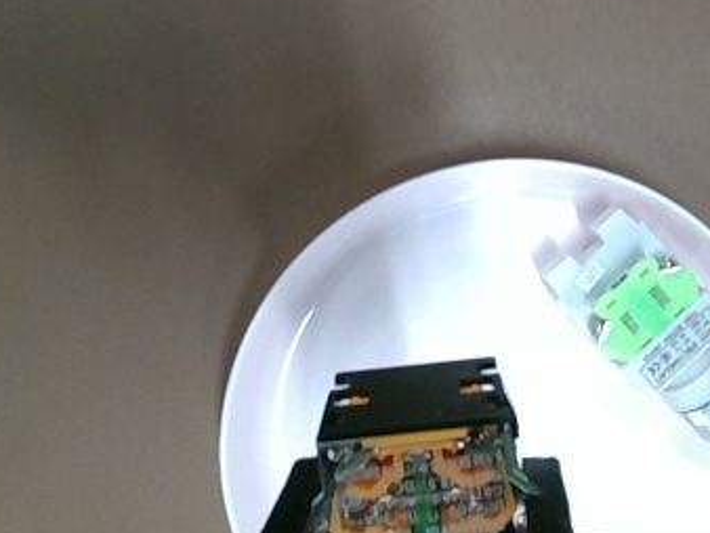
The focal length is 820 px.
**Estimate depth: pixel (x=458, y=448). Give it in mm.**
~140 mm

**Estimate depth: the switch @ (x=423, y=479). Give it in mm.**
~140 mm

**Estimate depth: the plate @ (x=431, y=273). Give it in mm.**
~259 mm

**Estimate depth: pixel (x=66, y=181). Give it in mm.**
~264 mm

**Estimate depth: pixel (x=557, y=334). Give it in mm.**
~263 mm

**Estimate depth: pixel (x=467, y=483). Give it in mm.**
~140 mm

